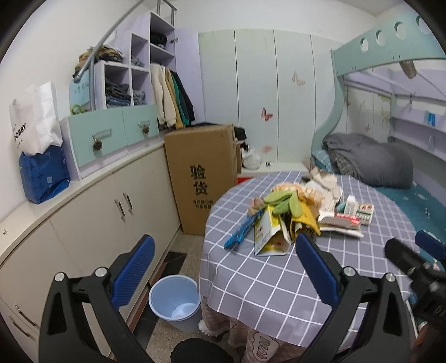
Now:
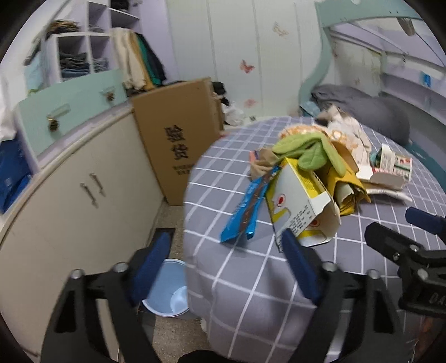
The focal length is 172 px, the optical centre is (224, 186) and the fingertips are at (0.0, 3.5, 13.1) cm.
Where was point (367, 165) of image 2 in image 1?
[331, 211]
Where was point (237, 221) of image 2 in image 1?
[234, 236]
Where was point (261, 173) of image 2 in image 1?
[253, 214]
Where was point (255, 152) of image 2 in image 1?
[254, 200]
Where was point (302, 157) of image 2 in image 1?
[277, 205]
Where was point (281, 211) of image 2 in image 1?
[259, 235]
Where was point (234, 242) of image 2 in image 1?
[231, 248]
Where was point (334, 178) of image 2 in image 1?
[291, 219]
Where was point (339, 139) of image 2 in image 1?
[309, 194]
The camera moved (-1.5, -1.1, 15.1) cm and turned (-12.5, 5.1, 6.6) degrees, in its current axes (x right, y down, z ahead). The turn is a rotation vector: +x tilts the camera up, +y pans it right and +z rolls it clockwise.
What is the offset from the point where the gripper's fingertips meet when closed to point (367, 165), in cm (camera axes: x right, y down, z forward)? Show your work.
Match in image 1: (331, 211)
Lens distortion: too large to triangulate
Depth ≈ 20.3 cm
Right of the camera ≈ 23.0 cm
Down from the camera ≈ -3.5 cm
From the fingertips = (right, down, depth) - fingertips = (23.0, -3.5, 20.3) - (0.0, 3.5, 13.1) = (23.0, -7.0, 7.2) cm
Between the fingers? no
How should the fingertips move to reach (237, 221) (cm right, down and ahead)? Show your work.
Match in image 1: (234, 236)
Lens distortion: small
With the camera's turn undone = (234, 236) rotated by (12.5, -5.1, -6.6) degrees = (222, 197)
Shift in y = 197 - 221 = -24 px
Pixels from centre = 197 - 186 = 11 px
Depth = (focal length * move down - pixels from centre * move ahead) / shift = (172 * (-1.1) - 11 * 15.1) / (-24) = (-189.2 - 166.1) / (-24) = -355.3 / (-24) = 14.8 cm
Right of the camera = (x - centre x) * depth / focal length = (237 - 224) * 14.8 / 172 = 1.1 cm
Down from the camera = (y - centre y) * depth / focal length = (221 - 186) * 14.8 / 172 = 3.0 cm
From the fingertips = (right, down, depth) - fingertips = (1.1, 3.0, 14.8) - (0.0, 3.5, 13.1) = (1.1, -0.5, 1.7) cm
Between the fingers? no
